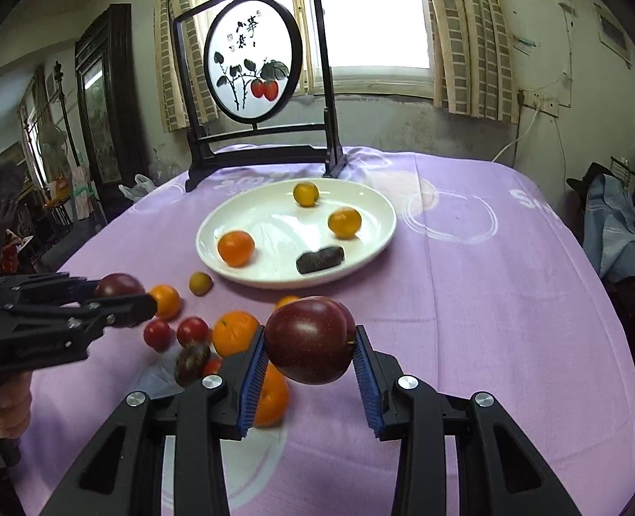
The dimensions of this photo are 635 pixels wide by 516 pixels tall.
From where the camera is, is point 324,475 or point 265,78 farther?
point 265,78

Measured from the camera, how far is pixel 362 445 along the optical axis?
14.3cm

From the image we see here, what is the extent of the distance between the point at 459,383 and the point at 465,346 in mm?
37

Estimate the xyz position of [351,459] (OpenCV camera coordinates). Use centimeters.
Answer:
(2.4, 13.3, 13.5)

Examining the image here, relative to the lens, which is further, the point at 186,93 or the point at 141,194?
the point at 141,194

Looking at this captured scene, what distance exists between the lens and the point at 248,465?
13.5 centimetres

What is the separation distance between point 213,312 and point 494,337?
0.275 m

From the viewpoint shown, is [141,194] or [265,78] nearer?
[265,78]

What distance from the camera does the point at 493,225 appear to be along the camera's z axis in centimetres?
31.4

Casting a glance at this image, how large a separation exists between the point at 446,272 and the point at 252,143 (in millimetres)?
1162

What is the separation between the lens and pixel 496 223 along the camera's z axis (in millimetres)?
319

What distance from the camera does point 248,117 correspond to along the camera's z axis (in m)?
0.500

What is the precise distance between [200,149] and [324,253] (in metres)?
0.508

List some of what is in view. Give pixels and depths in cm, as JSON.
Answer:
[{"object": "round painted panel", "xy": [251, 65], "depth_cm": 40.8}]

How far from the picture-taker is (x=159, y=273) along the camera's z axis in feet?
1.027

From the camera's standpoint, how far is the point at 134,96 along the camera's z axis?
1.093 meters

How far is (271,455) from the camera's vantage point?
141 mm

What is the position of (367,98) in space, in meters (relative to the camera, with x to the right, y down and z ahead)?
(0.210, -0.658, 0.927)
